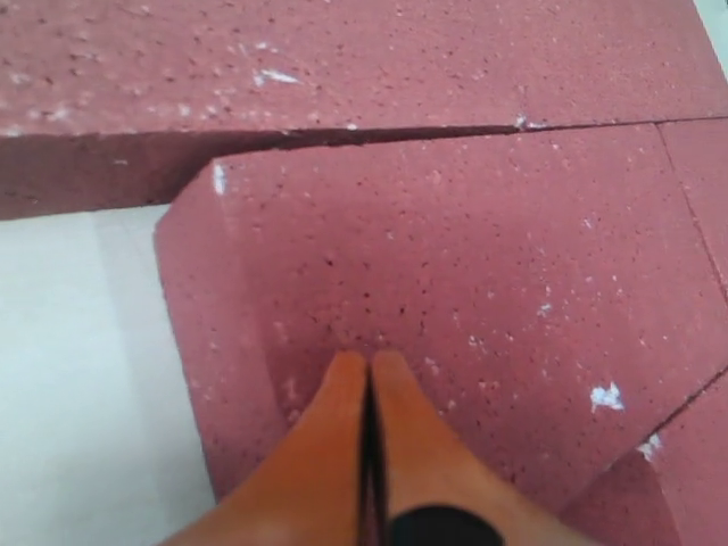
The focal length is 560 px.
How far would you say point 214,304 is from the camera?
0.135 metres

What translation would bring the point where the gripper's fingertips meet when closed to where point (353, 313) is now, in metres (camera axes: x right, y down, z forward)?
(-0.004, -0.015, 0.020)

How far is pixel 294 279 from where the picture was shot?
0.132 metres

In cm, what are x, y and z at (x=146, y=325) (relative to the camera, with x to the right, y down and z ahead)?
(-6.0, 2.2, 15.6)

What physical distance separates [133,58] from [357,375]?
0.276 feet

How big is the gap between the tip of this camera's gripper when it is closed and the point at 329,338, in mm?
19

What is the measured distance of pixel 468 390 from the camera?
6.09 inches

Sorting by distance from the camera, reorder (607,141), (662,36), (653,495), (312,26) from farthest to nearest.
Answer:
(662,36) → (607,141) → (653,495) → (312,26)

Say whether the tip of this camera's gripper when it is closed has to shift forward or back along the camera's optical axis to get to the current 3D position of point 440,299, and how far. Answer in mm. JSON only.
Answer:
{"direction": "forward", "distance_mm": 39}

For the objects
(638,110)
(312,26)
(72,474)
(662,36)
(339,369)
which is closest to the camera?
(339,369)

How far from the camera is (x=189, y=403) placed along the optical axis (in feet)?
0.514

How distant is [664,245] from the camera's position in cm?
25.0

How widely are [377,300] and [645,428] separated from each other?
0.400 ft

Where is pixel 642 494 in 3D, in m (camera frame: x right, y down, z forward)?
(0.096, 0.085, 0.194)

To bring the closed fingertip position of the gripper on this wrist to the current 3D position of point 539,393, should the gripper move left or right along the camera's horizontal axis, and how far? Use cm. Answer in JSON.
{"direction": "right", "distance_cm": 5.3}

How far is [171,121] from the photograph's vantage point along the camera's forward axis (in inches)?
4.92

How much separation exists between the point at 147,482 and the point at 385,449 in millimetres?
92

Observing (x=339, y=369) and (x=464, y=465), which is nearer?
(x=464, y=465)

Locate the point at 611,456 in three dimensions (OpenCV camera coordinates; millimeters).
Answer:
(81, 68, 184)

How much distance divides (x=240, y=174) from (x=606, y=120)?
0.627 feet

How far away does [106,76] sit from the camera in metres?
0.119

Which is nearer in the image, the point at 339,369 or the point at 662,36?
the point at 339,369

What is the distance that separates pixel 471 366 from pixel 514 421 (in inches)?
0.84

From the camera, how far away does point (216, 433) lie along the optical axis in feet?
0.475

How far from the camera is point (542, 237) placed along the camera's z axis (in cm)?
19.7

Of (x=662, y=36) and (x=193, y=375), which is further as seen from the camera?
(x=662, y=36)
